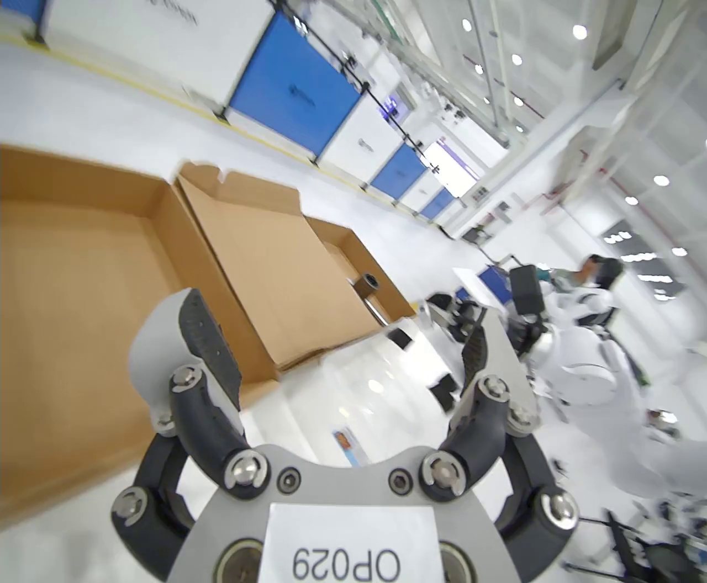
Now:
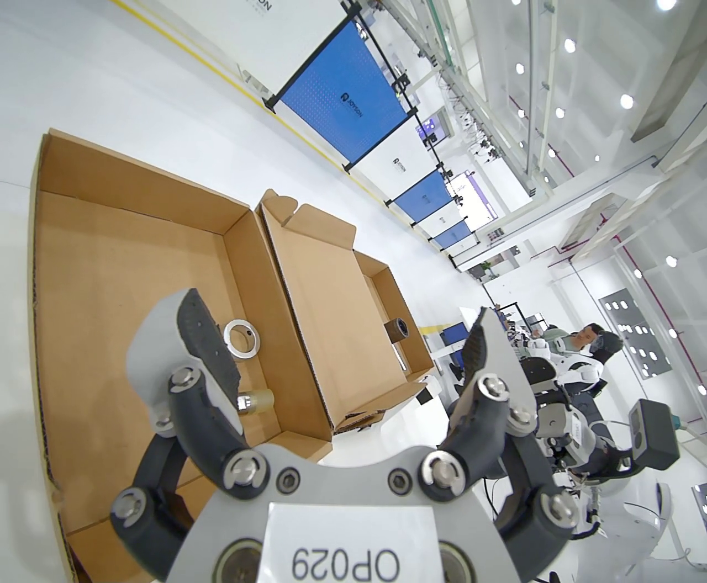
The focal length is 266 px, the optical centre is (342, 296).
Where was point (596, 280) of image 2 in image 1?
[591, 217]
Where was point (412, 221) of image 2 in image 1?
[393, 199]
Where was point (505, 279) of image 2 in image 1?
[501, 237]
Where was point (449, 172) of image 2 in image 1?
[420, 143]
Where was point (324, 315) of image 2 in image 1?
[269, 274]
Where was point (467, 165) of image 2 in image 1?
[437, 133]
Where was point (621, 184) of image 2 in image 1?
[592, 114]
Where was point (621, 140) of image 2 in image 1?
[583, 71]
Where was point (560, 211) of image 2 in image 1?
[539, 156]
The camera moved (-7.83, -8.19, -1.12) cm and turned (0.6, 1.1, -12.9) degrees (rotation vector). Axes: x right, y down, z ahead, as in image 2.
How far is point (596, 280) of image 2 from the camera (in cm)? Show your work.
Same point in image 1: (591, 217)
Lens distortion: too large to triangulate
Depth ≈ 592.7 cm
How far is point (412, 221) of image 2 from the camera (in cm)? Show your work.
Same point in image 1: (393, 199)
Lens distortion: small
Without the rotation = (393, 199) rotated by (-0.6, -1.1, 12.9) degrees = (407, 216)
Parallax in x = 407 - 412 = -5 px, too small to triangulate
Depth ≈ 523.5 cm
